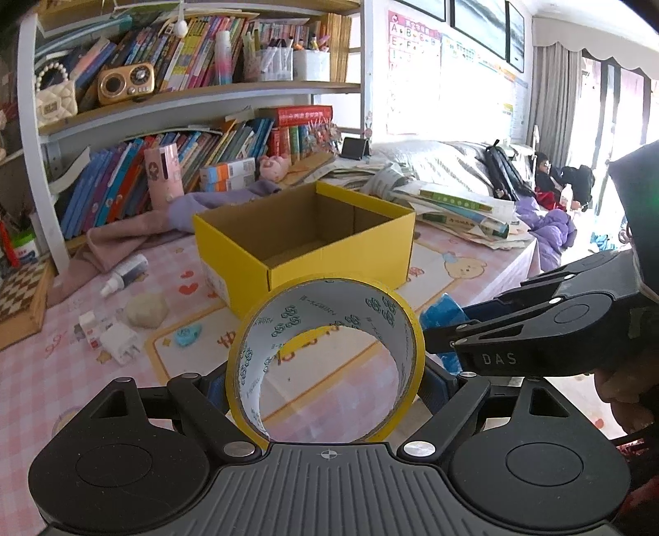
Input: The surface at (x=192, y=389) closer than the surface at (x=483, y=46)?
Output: Yes.
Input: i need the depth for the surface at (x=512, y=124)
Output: 2.298 m.
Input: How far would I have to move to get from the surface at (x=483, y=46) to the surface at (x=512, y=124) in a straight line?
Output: 1.011 m.
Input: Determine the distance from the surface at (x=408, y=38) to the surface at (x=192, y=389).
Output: 1.730 m.
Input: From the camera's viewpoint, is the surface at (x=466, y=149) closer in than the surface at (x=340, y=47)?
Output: No.
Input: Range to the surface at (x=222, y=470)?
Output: 0.052 m.
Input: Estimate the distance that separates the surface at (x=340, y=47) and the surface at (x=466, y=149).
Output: 1.095 m.
